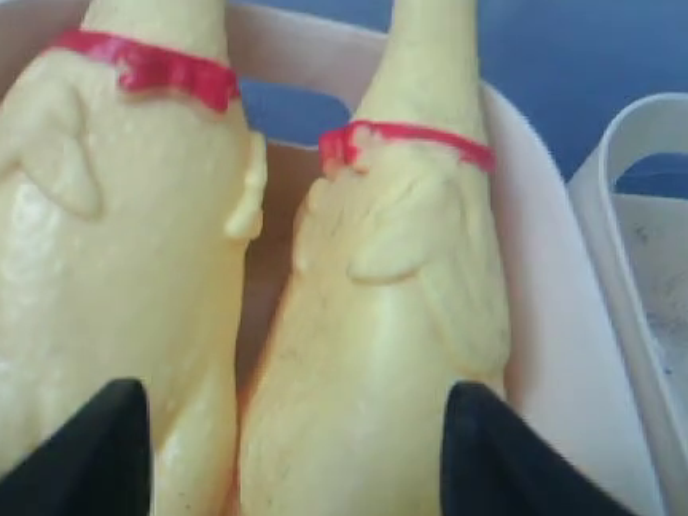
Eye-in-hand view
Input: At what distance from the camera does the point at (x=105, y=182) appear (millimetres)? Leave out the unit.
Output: 184
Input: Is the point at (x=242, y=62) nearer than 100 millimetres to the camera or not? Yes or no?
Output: No.
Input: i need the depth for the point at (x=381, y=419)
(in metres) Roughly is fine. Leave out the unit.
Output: 0.19
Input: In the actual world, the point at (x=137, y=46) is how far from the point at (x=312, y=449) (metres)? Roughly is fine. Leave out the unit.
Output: 0.11
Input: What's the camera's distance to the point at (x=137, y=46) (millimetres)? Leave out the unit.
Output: 186
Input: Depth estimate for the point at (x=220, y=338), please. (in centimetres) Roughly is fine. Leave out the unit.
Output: 21
